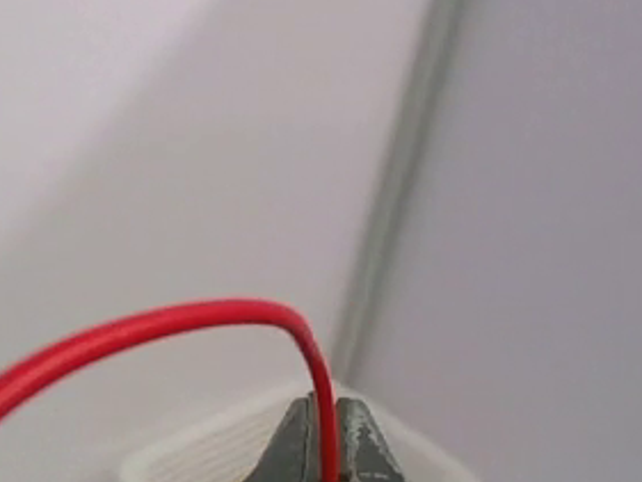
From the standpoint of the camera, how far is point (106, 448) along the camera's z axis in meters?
0.912

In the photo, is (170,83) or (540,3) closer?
(170,83)

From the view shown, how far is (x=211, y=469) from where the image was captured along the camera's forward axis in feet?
3.256

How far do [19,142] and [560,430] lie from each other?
0.605m

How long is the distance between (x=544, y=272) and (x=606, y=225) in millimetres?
86

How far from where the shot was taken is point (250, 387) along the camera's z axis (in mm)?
1034

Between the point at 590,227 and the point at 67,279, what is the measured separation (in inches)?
19.75

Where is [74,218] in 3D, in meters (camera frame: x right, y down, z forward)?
(-0.208, -0.018, 0.762)

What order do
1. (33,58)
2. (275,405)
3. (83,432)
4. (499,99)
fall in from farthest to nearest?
(275,405) → (499,99) → (83,432) → (33,58)

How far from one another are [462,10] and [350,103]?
6.30 inches

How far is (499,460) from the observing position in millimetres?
988

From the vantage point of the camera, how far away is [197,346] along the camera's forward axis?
0.939 metres

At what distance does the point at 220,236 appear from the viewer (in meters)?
0.892

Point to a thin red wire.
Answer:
[58, 359]

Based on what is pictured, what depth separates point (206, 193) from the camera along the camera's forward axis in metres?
0.855

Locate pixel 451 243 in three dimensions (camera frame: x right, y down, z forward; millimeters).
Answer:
(147, 4, 1008)

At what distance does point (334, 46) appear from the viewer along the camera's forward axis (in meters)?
0.889

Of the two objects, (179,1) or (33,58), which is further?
(179,1)
